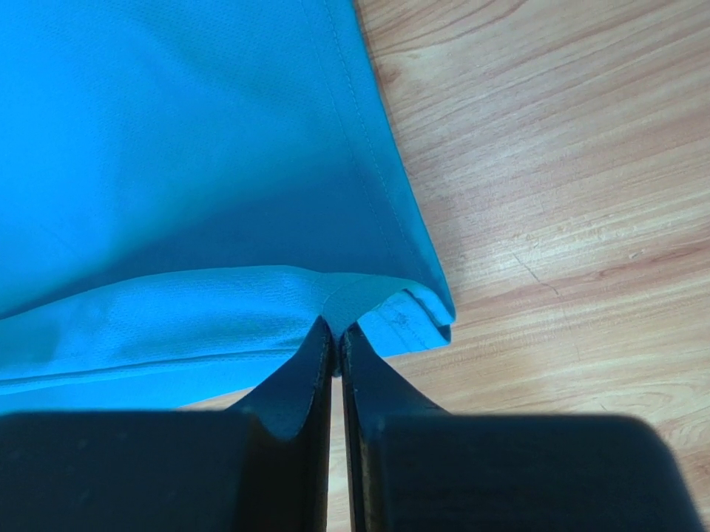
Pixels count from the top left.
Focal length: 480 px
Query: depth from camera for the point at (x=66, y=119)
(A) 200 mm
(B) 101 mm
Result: A
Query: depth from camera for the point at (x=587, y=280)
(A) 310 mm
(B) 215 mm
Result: B
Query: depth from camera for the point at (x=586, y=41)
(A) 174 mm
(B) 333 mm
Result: A
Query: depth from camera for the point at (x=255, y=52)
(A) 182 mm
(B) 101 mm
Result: A
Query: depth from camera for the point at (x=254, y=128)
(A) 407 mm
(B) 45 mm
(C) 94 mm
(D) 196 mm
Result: D
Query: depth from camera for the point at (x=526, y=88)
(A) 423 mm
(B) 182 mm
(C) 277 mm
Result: B
